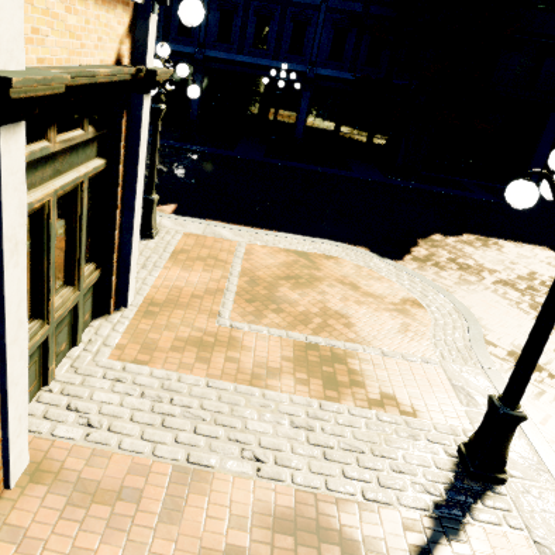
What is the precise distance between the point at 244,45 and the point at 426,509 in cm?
1887

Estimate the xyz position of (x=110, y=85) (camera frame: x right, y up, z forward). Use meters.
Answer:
(-1.74, 2.01, 4.36)

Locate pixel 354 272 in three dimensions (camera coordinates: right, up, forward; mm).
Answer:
(1563, 156, 9619)

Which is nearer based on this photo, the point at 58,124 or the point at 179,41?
the point at 58,124

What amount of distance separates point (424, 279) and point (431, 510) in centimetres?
587

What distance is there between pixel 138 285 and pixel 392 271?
5475 millimetres

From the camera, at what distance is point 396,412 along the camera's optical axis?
5854mm

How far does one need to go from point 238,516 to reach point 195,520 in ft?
1.27

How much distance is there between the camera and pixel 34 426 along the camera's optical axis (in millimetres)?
4470

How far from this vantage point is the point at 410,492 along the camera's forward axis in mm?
4817

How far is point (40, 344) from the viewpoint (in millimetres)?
4624

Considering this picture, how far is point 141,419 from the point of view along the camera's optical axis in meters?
4.85

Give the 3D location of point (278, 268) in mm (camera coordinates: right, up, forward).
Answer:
(-14, 219, 8824)

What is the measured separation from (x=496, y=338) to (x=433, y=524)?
14.9 feet

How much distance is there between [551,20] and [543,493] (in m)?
19.8

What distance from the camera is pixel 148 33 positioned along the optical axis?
491cm

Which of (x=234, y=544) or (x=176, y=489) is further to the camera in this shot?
(x=176, y=489)

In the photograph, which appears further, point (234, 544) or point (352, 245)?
point (352, 245)

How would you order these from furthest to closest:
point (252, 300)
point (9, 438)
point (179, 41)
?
1. point (179, 41)
2. point (252, 300)
3. point (9, 438)

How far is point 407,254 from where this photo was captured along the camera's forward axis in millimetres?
11252

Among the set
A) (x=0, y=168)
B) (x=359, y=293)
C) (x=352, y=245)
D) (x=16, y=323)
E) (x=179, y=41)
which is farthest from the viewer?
(x=179, y=41)

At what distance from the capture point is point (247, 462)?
184 inches

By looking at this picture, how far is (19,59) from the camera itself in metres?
2.56
